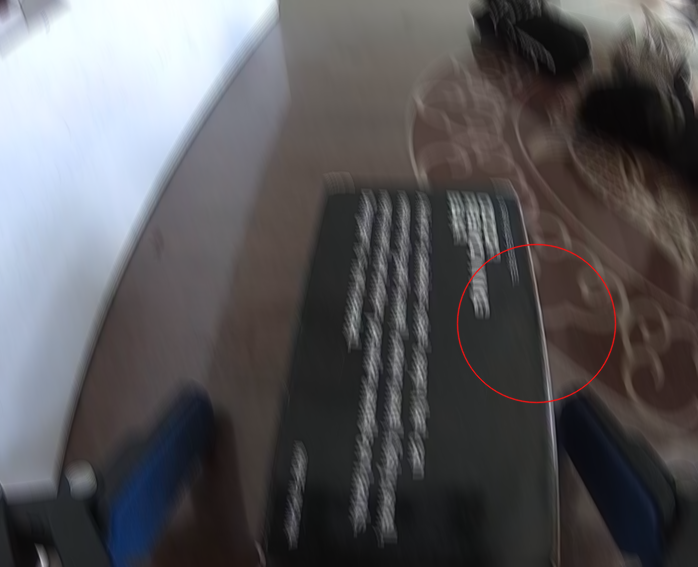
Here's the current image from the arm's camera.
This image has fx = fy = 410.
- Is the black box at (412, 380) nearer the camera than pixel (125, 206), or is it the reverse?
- The black box at (412, 380)
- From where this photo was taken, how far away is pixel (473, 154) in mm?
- ~178 mm
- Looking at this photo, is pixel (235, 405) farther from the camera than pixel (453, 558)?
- Yes
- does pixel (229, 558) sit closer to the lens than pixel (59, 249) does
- Yes
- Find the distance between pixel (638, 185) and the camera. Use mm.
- ~162 mm
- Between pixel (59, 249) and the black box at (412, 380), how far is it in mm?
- ~119 mm
